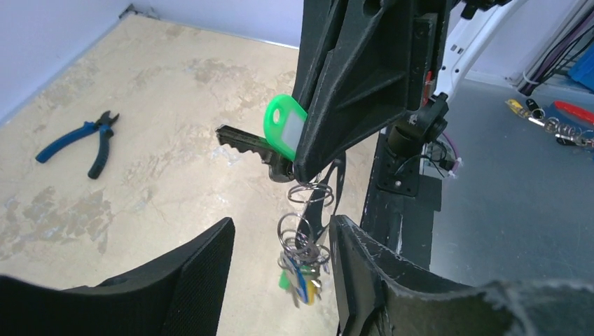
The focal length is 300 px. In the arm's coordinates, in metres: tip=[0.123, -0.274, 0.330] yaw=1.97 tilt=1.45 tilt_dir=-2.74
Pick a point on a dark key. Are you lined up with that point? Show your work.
Dark key: pixel (241, 142)
Going straight down, the gripper lands at: (290, 321)
Offset right in the image ≈ -0.016 m
Offset up in the image ≈ 0.009 m
Image right, in the arm's axes = (cos(yaw), sin(yaw)) = (cos(1.97), sin(1.97)) = (-0.389, 0.921)
Image up, in the arm's axes = (-sin(yaw), cos(yaw)) = (-0.921, -0.389)
Move = offset right * image right + offset up * image up = -0.016 * (-0.389, 0.921) + 0.009 * (-0.921, -0.389) = (-0.002, -0.018) m
New position = tip + move = (0.123, -0.274) + (-0.002, -0.018) = (0.121, -0.292) m
Distance to move = sqrt((-0.002)^2 + (-0.018)^2) = 0.018 m
Lined up (within 0.02 m)? 0.018 < 0.02, so yes
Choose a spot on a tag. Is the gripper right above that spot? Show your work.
Tag: pixel (284, 125)
Going straight down, the gripper lands at: (290, 321)
Offset right in the image ≈ -0.001 m
Offset up in the image ≈ 0.022 m
Image right, in the arm's axes = (cos(yaw), sin(yaw)) = (cos(1.97), sin(1.97)) = (-0.389, 0.921)
Image up, in the arm's axes = (-sin(yaw), cos(yaw)) = (-0.921, -0.389)
Move = offset right * image right + offset up * image up = -0.001 * (-0.389, 0.921) + 0.022 * (-0.921, -0.389) = (-0.020, -0.009) m
New position = tip + move = (0.123, -0.274) + (-0.020, -0.009) = (0.103, -0.283) m
Distance to move = sqrt((-0.020)^2 + (-0.009)^2) = 0.022 m
Lined up (within 0.02 m)? 0.022 >= 0.02, so no
